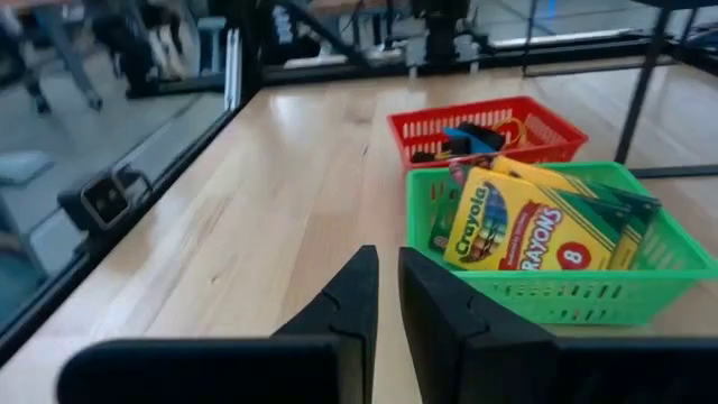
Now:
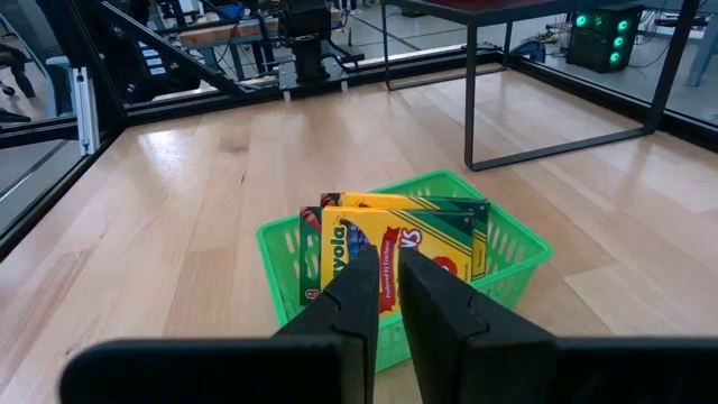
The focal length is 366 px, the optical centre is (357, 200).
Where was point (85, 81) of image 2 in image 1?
[236, 42]
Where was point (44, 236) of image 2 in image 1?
[195, 176]
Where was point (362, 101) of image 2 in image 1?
[492, 85]
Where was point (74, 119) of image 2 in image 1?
[220, 76]
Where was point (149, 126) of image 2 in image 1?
[281, 88]
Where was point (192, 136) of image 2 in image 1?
[319, 103]
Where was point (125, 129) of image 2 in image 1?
[259, 90]
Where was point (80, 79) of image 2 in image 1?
[232, 40]
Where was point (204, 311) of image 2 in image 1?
[326, 270]
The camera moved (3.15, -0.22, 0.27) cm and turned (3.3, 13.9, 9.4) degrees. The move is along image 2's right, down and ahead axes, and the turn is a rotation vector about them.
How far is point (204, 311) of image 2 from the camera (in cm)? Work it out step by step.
In image 1: (326, 270)
Lens distortion: small
Without the rotation = (326, 270) rotated by (-3.3, -13.9, -9.4) degrees = (247, 308)
Parallax in x = 247 − 204 = 43 px
Pixels from centre = 247 − 357 = -110 px
Depth = (focal length × move right − pixels from centre × move ahead) / parallax = (366 × 3.15 − (-110) × 0.27) / 43 = (1152.9 − (-29.7)) / 43 = 1182.6 / 43 = 27.5 cm
